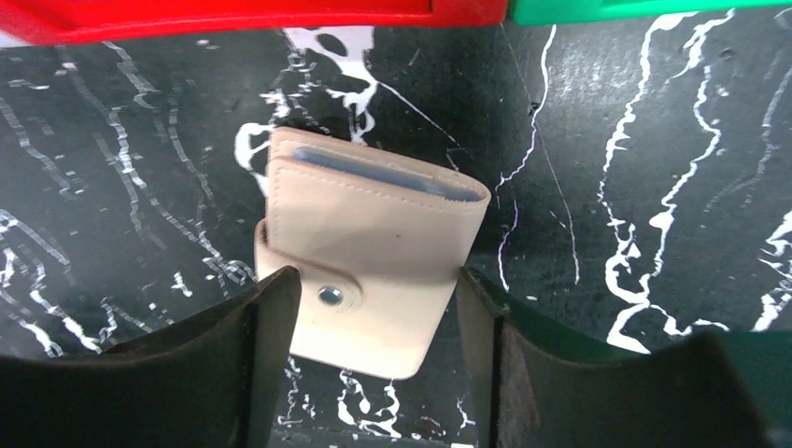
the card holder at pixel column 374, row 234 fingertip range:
2 cm
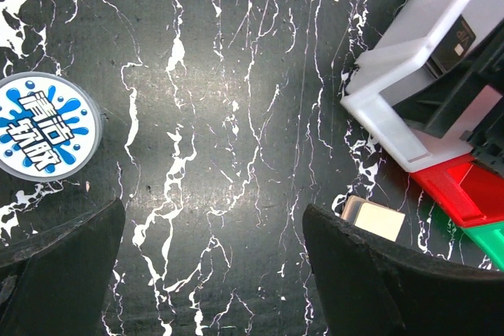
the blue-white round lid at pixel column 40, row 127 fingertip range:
11 cm
